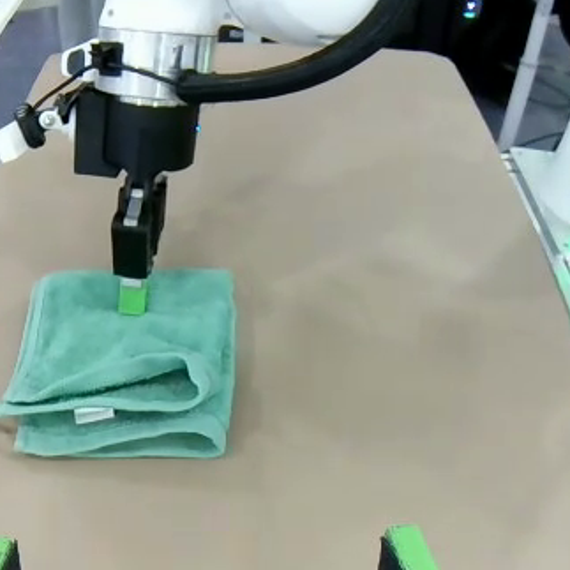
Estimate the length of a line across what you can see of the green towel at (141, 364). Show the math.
True size ≈ 18.0 cm
Opposite edges: (18, 364), (233, 364)
Apparent size = 233 - 18 = 215 px
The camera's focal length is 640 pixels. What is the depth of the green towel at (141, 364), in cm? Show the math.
Distance = focal length * true size / apparent size = 640 * 18.0 / 215 = 53.6 cm
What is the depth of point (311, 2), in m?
0.353
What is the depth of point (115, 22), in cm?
39.1
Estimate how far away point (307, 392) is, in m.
0.502
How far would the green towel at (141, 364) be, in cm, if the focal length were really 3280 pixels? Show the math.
Distance = focal length * true size / apparent size = 3280 * 18.0 / 215 = 274.6 cm
